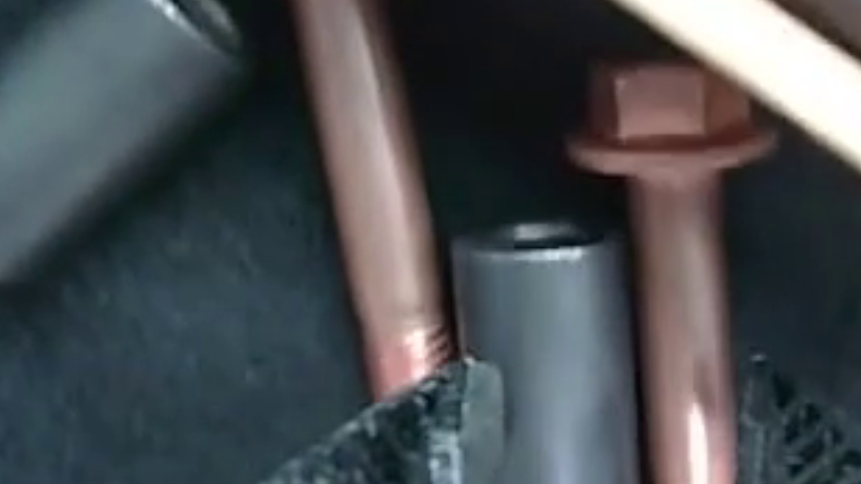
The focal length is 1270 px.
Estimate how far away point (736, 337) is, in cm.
14.6
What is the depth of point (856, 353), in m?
0.146
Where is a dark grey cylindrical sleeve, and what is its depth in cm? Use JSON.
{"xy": [132, 57], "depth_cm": 13.3}
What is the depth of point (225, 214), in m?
0.148
